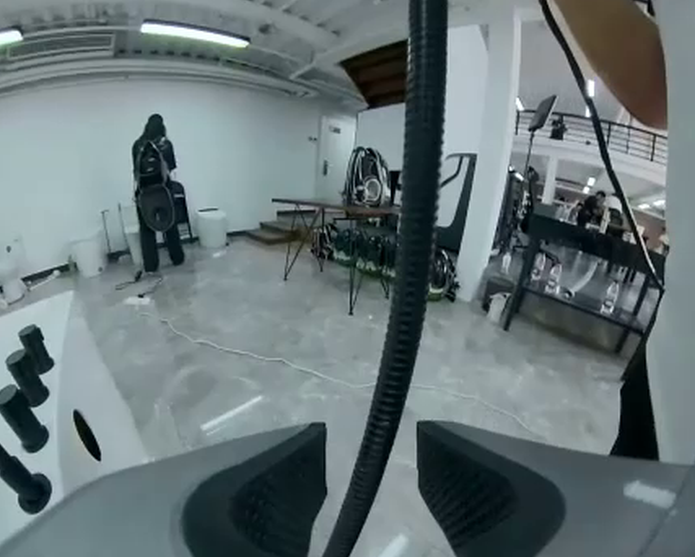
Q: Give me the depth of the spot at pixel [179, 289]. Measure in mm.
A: That's 2022 millimetres.
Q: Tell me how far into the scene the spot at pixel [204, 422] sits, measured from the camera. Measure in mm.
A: I'd estimate 826 millimetres.
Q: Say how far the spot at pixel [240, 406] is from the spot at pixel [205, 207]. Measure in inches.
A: They're about 143.0 inches apart.
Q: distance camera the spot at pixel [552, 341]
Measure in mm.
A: It's about 1484 millimetres away.
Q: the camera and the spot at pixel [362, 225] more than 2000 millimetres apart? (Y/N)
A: Y.
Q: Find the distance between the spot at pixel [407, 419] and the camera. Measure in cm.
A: Roughly 90.2 centimetres.
